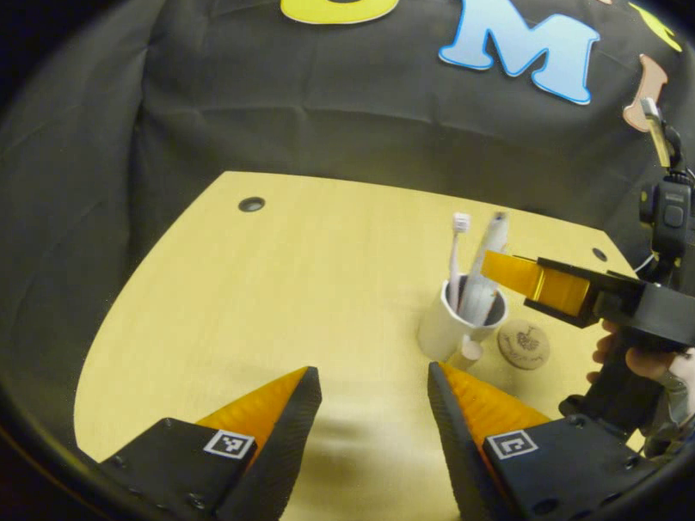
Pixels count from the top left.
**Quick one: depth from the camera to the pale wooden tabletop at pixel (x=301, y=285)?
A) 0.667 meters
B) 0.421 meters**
B

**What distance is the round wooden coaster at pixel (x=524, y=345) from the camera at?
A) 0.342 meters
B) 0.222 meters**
A

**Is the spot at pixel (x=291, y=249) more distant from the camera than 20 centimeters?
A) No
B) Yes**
B

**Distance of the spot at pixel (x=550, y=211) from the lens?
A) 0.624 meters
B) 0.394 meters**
A

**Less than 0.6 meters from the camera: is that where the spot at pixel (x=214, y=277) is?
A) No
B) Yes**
B

